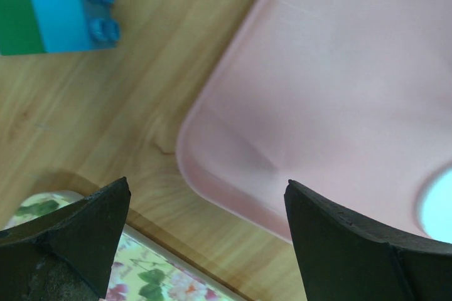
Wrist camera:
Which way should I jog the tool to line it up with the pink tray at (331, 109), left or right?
Right
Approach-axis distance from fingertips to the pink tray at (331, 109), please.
About 3.2 centimeters
